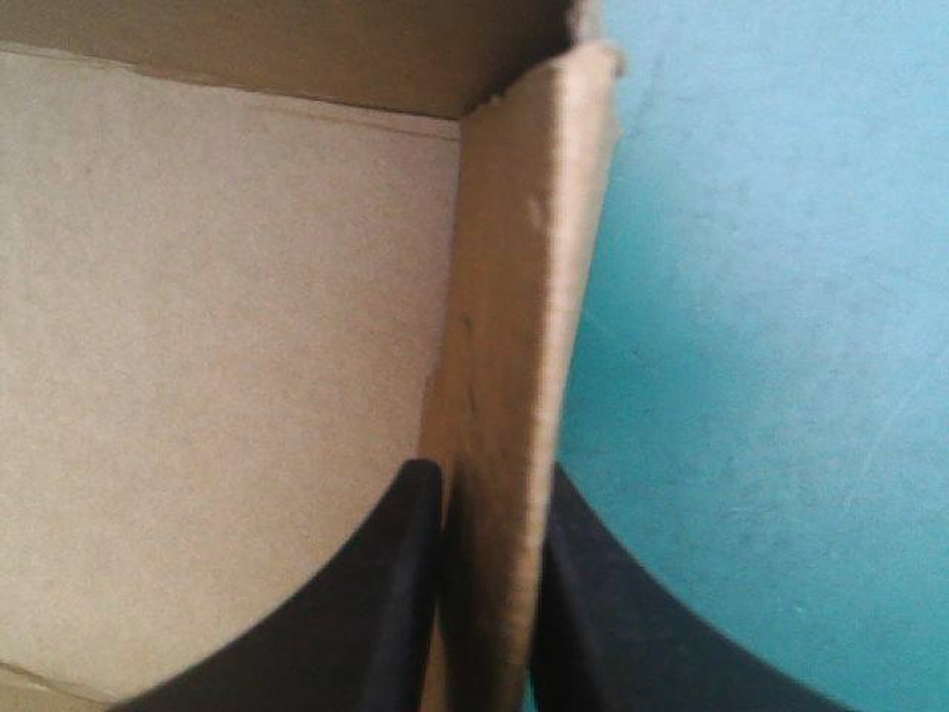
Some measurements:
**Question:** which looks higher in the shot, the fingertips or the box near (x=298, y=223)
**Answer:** The box near (x=298, y=223) is higher in the shot.

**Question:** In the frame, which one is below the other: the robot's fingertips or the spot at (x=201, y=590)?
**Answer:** In the frame, the spot at (x=201, y=590) is below the robot's fingertips.

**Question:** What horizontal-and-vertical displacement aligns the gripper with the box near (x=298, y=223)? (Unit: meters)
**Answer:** Roughly 0.041 m to the left and 0.036 m up.

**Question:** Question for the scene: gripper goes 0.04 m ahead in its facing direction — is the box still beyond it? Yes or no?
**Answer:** yes

